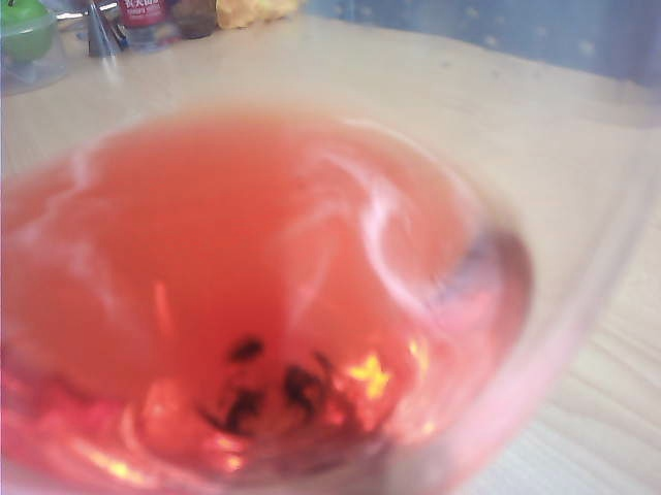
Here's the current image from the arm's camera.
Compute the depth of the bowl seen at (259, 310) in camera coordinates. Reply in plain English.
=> I'd say 24.1 cm.
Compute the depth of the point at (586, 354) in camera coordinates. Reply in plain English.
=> I'd say 24.0 cm.
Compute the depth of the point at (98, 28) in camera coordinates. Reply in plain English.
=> I'd say 58.4 cm.
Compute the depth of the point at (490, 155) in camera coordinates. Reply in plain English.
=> I'd say 40.9 cm.
